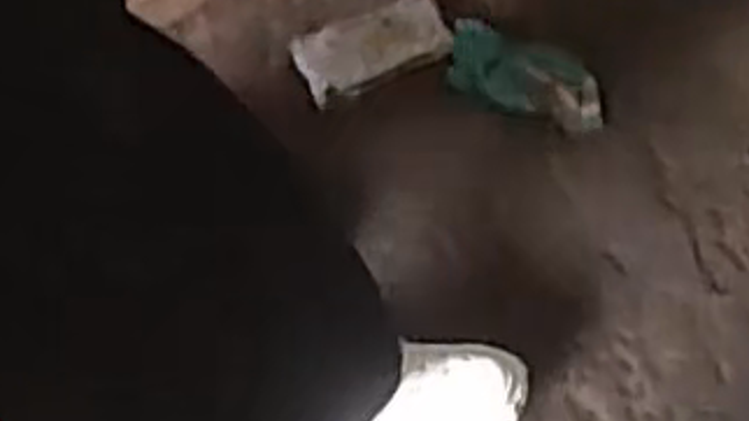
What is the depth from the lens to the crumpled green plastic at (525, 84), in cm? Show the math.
Edges: (449, 53), (603, 108)
Real size across the line of sight ≈ 18.1 cm
Apparent size = √((603 − 449)² + (108 − 53)²) = 164 px
Focal length ≈ 1400 px
Distance from the camera = focal length × real size / apparent size = 1400 × 18.1 / 164 = 154.5 cm
